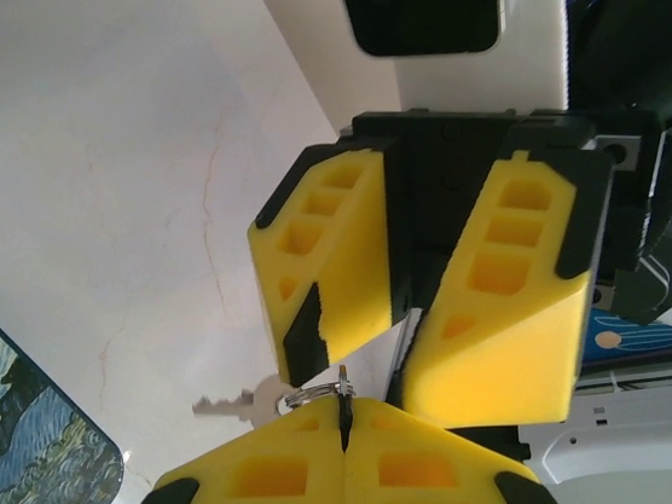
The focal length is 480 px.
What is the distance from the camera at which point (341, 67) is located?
0.591m

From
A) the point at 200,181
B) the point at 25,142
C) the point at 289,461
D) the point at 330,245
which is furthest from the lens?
the point at 200,181

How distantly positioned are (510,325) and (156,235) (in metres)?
0.286

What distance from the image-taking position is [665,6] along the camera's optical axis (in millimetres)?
162

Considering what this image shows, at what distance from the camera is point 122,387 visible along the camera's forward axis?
0.899 ft

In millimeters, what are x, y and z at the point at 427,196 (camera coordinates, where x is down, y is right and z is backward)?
(-18, 29, -151)

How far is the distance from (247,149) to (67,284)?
0.218 meters

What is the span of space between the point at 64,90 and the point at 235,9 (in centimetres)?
24.6

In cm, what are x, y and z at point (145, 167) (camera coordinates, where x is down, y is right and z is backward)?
(-5.9, -13.3, -33.1)

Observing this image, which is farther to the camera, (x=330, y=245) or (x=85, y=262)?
(x=85, y=262)

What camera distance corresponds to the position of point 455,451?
6.9 cm

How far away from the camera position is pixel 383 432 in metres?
0.076

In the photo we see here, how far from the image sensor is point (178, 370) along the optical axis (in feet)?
1.017

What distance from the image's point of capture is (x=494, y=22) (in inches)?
4.76

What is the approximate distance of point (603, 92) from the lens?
177 millimetres

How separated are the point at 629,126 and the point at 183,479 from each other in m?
0.140

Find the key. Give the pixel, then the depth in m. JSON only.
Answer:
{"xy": [226, 406], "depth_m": 0.336}

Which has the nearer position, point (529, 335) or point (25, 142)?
point (529, 335)
